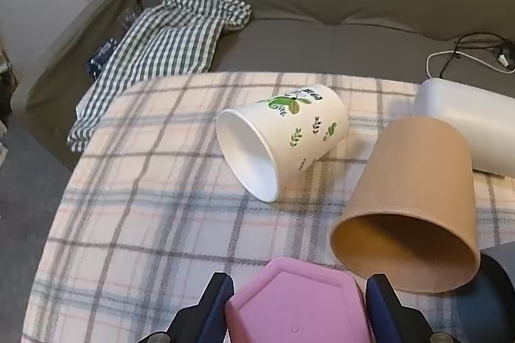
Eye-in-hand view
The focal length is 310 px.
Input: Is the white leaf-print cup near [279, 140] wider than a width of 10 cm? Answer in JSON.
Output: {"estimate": false}
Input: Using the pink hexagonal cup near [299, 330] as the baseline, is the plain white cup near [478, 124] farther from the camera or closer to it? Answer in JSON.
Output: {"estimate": "farther"}
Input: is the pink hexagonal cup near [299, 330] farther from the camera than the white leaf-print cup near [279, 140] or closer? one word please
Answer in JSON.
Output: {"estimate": "closer"}
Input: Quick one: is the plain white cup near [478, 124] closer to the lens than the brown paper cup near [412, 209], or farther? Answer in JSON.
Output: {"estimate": "farther"}
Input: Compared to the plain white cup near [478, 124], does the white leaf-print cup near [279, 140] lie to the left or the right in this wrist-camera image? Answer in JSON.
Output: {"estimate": "left"}
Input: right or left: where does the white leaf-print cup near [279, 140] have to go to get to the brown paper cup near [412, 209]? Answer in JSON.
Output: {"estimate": "right"}
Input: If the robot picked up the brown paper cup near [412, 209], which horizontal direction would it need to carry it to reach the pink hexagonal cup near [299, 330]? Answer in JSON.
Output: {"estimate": "left"}
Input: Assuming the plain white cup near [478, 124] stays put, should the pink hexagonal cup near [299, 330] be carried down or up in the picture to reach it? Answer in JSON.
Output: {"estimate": "up"}
